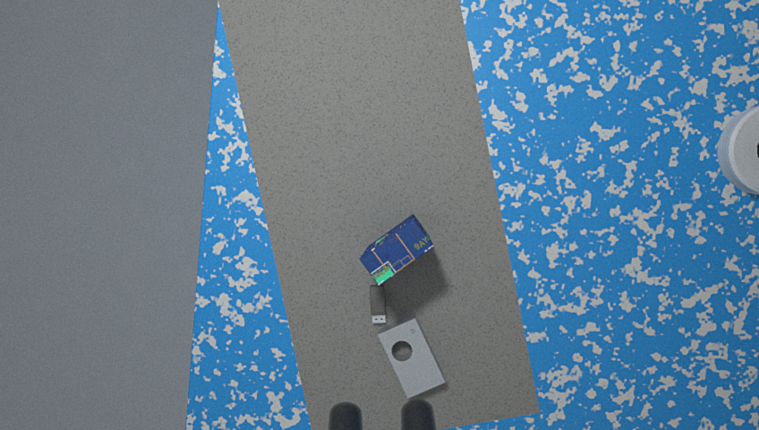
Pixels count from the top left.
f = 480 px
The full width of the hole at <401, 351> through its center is 2.2 centimeters.
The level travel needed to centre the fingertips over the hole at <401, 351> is 12.1 centimeters.
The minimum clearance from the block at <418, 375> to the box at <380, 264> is 5.8 centimeters.
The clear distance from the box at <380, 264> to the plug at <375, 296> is 1.7 centimeters.
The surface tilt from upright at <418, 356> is 90 deg.
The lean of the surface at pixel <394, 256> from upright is 90 deg.
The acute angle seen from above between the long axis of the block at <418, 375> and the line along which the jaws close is 67 deg.
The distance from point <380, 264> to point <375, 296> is 9.7 centimeters.
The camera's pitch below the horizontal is 85 deg.
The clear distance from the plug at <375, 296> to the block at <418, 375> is 0.5 centimeters.
